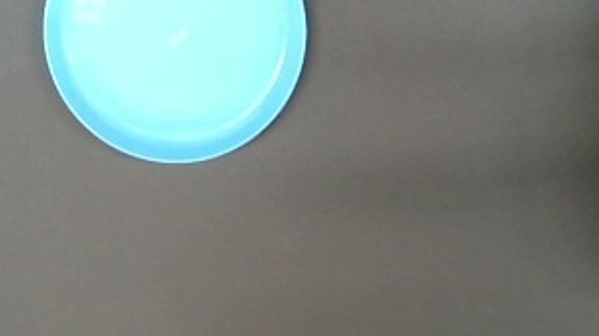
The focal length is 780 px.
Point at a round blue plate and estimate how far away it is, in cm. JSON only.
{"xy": [177, 31], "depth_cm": 56.0}
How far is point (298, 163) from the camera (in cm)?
58.2
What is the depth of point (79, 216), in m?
0.591
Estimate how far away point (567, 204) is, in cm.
58.5
